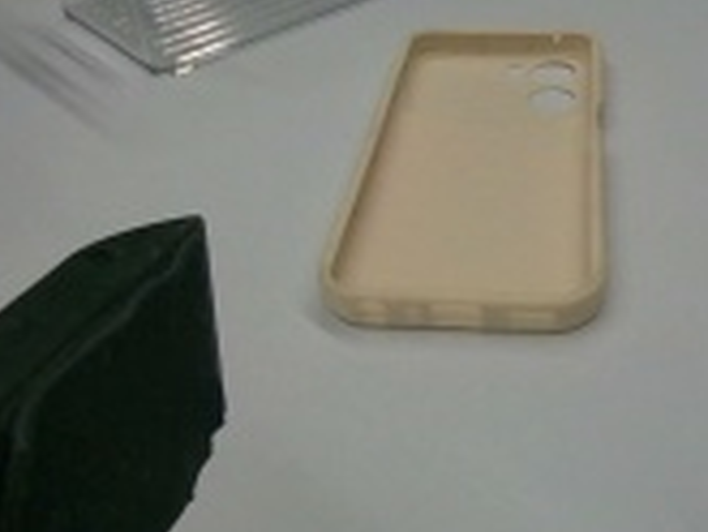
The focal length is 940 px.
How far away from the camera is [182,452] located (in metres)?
0.08

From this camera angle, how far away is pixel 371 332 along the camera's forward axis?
260 mm

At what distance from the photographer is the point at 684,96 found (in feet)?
1.11

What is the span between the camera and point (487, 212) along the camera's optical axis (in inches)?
11.63

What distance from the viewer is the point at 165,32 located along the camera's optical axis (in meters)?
0.39

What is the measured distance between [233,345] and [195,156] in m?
0.10

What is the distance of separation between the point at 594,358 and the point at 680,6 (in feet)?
0.76

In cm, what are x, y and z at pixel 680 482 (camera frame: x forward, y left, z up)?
(20.7, -7.4, -5.0)

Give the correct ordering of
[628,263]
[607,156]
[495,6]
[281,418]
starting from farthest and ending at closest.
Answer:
[495,6] → [607,156] → [628,263] → [281,418]

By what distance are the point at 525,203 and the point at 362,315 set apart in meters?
0.07

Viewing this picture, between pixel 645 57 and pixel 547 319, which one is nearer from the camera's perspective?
pixel 547 319

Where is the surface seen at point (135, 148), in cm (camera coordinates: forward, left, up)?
(35.1, 7.6, 4.3)

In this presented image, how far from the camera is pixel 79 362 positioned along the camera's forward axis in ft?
0.23

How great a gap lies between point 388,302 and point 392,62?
15.9 cm

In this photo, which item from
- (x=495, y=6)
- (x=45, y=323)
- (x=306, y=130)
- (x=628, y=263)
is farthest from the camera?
(x=495, y=6)

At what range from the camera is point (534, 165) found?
31.3 centimetres

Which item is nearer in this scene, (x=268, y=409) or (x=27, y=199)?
(x=268, y=409)

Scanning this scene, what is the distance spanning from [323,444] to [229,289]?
0.222 ft

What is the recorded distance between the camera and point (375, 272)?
0.28 meters

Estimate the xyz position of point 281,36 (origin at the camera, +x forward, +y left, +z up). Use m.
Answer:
(0.414, 0.030, 0.100)

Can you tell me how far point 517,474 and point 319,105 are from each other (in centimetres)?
18.9

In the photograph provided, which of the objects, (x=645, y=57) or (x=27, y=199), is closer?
(x=27, y=199)

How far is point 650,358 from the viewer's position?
9.34 inches
